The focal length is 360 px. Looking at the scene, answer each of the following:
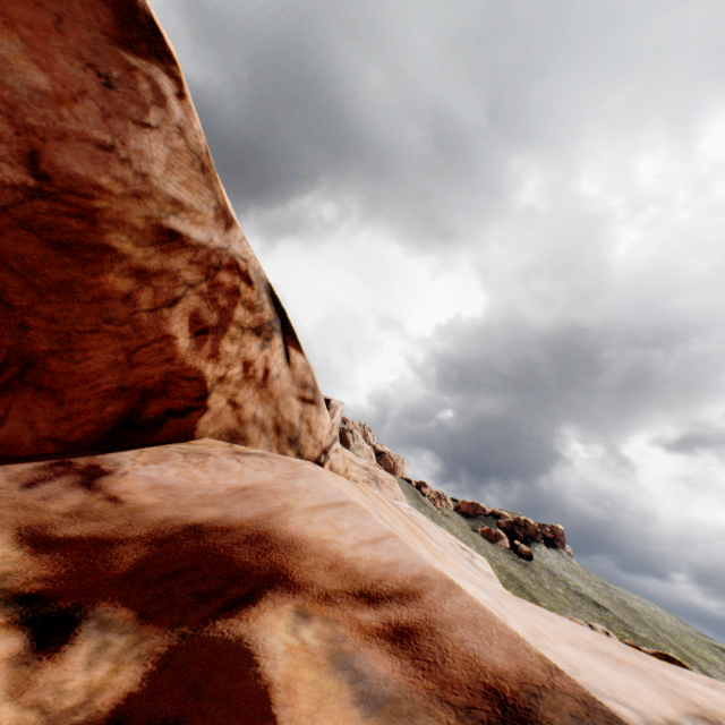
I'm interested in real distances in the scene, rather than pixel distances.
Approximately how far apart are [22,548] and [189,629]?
6.16 ft

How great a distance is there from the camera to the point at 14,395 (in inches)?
194

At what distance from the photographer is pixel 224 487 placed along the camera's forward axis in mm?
4426

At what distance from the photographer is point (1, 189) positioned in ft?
14.9

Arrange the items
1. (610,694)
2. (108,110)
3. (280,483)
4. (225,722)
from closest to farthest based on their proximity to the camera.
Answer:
(225,722) → (610,694) → (280,483) → (108,110)

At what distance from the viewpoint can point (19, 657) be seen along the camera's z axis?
1.85 metres

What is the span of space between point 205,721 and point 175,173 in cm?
713

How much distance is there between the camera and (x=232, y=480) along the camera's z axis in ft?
15.3

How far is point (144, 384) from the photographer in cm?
584

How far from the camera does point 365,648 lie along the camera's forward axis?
204cm

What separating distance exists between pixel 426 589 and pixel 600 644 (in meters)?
2.31

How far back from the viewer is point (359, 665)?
1.93m

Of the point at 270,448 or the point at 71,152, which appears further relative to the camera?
the point at 270,448

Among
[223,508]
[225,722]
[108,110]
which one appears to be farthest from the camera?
[108,110]

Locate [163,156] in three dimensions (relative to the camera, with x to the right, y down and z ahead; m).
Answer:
(-3.37, -3.48, 6.14)

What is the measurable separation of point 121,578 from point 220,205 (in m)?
6.11

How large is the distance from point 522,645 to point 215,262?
22.2 ft

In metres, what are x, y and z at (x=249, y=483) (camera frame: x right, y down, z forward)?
(-1.43, 1.53, 4.59)

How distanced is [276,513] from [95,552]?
1492mm

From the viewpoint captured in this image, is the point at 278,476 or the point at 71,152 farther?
the point at 71,152

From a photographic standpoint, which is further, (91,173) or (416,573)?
(91,173)

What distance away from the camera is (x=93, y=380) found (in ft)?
17.9

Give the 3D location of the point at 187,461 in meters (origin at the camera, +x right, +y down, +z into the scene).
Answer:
(-2.53, 1.43, 5.24)
